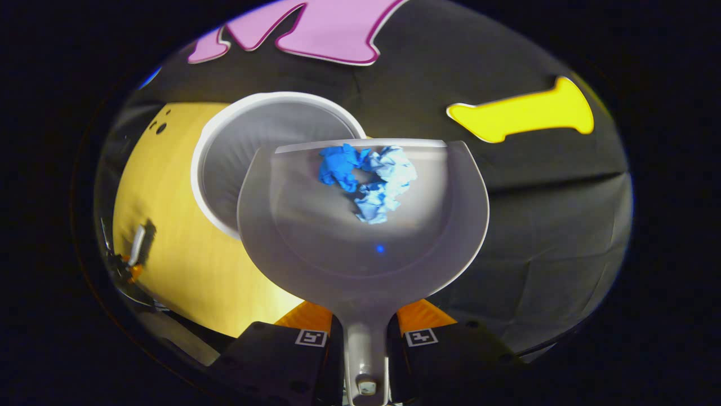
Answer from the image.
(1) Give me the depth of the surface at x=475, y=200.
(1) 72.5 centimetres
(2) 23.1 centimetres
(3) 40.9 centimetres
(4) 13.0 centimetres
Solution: 4
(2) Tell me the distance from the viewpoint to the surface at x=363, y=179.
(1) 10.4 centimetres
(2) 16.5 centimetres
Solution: 2
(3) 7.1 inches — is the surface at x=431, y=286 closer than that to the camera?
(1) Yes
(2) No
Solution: 1
